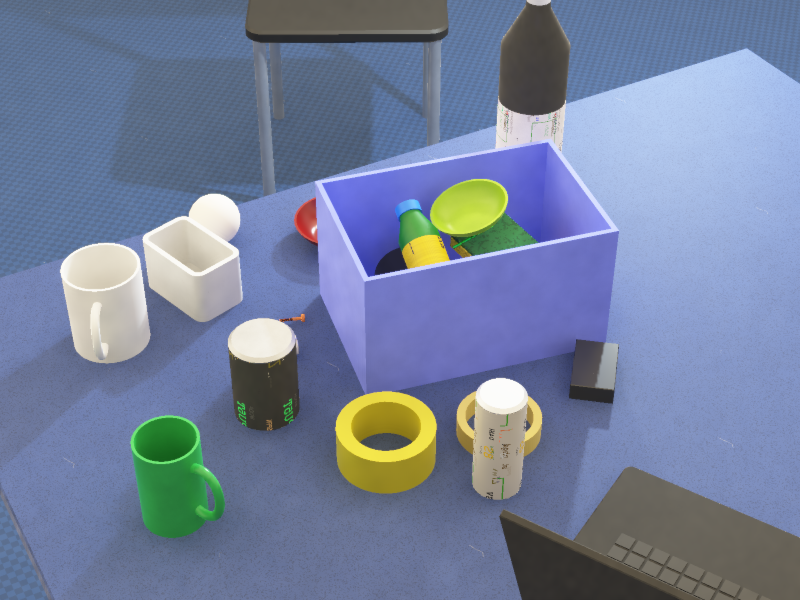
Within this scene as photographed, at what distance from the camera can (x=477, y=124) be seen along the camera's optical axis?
11.986 ft

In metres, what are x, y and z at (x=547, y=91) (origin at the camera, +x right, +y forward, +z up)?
(0.186, 1.824, 0.264)

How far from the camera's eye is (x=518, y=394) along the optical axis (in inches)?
57.84

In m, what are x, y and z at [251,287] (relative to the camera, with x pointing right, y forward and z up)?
(-0.187, 1.819, 0.016)

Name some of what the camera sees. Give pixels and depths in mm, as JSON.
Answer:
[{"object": "mug", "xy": [173, 481], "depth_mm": 1445}, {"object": "box", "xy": [594, 371], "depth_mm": 1663}]

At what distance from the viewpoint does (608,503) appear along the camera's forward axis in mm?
1518

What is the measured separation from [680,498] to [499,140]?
588mm

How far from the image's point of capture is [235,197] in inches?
134.04

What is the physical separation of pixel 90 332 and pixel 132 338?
0.05 metres

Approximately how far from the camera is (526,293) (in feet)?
5.38

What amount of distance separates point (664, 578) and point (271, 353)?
473 millimetres

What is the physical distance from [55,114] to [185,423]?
2386 millimetres

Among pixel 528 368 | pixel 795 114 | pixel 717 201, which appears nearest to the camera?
pixel 528 368

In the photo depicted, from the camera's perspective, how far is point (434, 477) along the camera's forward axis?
5.129 feet

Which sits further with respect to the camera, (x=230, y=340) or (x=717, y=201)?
(x=717, y=201)

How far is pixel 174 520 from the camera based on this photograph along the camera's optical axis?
1.48m

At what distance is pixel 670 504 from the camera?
1517 mm

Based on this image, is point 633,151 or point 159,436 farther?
point 633,151
